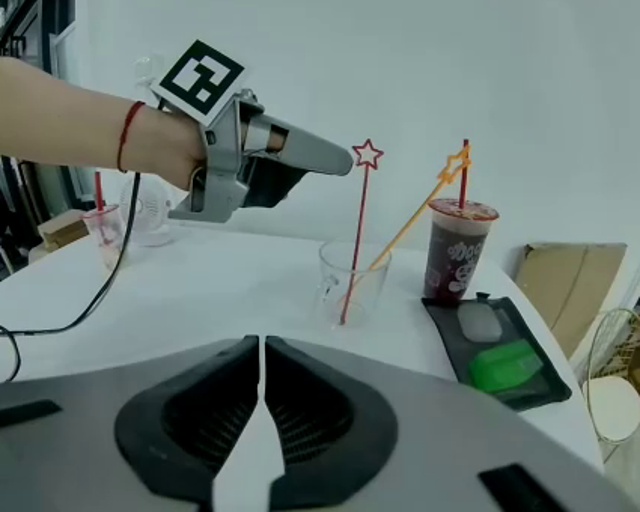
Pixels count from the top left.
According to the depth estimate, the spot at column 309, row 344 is 27.9 cm from the camera.
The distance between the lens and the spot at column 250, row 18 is 36.4 cm.
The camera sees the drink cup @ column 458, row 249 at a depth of 28.6 cm.
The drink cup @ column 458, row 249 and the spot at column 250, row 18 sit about 65.9 cm from each other.
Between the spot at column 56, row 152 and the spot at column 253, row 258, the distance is 38.0 cm.
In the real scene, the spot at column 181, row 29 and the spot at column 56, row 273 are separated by 76.7 cm, point to point.
